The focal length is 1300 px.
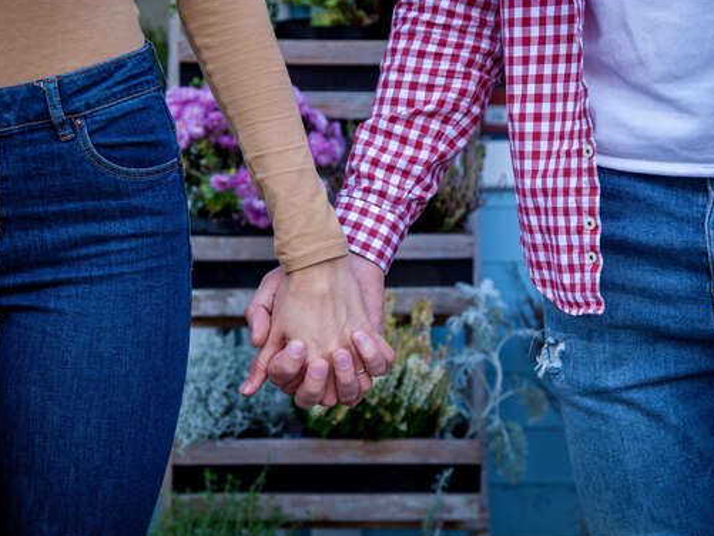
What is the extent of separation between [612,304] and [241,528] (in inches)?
67.0

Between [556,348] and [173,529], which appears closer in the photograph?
[556,348]

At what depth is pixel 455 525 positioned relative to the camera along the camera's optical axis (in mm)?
3294

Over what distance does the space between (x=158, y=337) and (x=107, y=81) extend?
0.99ft

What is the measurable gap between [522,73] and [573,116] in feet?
0.34

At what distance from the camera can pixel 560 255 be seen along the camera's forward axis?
5.52 feet

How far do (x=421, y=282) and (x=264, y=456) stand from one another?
1.98 ft

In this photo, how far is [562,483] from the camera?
14.3 feet

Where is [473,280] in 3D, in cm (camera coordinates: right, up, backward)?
(30, -3, -335)

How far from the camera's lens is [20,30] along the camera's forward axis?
144 cm

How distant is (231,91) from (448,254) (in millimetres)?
1758

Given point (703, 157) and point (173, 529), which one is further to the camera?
point (173, 529)

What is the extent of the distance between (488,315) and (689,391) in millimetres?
1836

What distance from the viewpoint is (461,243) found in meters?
3.32

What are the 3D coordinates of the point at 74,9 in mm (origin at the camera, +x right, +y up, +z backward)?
(-322, 295, -1473)

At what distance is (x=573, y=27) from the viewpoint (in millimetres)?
1659

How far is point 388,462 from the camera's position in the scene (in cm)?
323

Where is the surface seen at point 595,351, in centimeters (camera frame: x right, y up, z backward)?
(31, -11, -169)

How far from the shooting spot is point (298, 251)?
1626 mm

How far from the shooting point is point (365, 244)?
1.79m
